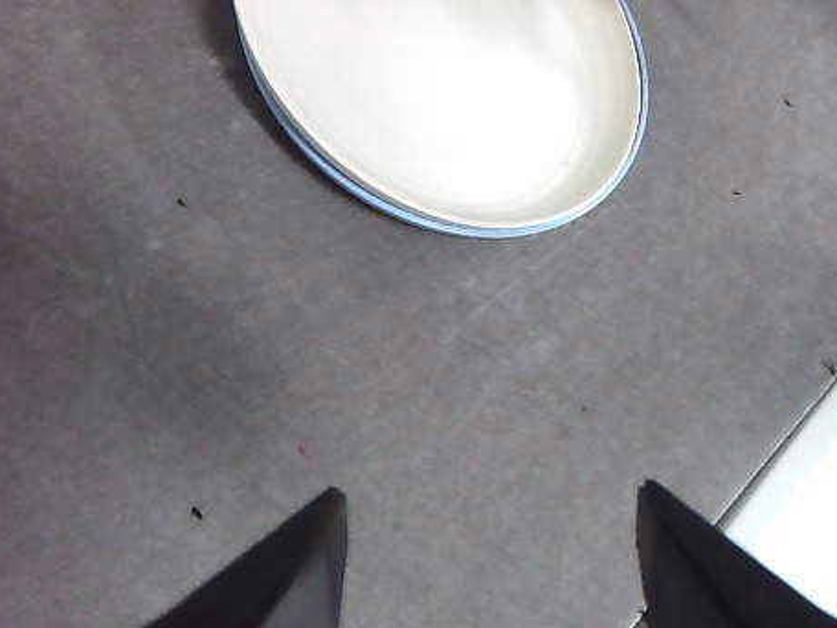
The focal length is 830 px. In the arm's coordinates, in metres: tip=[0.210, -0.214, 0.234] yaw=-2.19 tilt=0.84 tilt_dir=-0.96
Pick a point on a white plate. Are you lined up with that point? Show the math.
White plate: at (467, 79)
Where the gripper would land if it went straight down: (301, 613)
Gap right in the picture ≈ 0.056 m
Gap up in the picture ≈ 0.244 m
Picture right, in the arm's axes = (cos(yaw), sin(yaw)) = (cos(-2.19), sin(-2.19)) = (-0.580, -0.814)
Picture up, in the arm's axes = (-sin(yaw), cos(yaw)) = (0.814, -0.580)
Move = gap right · picture right + gap up · picture up = 0.056 · (-0.580, -0.814) + 0.244 · (0.814, -0.580) = (0.166, -0.187) m
Target = tip + move = (0.210, -0.214) + (0.166, -0.187) = (0.376, -0.401) m
Distance to move = √(0.166² + (-0.187)²) = 0.250 m
Lined up (within 0.02 m)? 0.250 ≥ 0.02, so no
